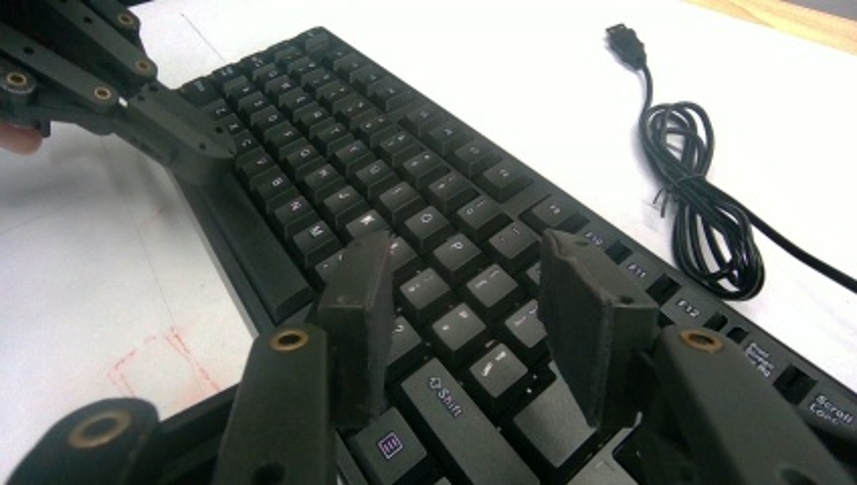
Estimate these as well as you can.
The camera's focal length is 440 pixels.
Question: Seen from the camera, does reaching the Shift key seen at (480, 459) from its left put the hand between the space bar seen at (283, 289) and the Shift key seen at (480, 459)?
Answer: yes

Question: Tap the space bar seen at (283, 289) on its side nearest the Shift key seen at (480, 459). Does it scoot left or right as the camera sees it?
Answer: left

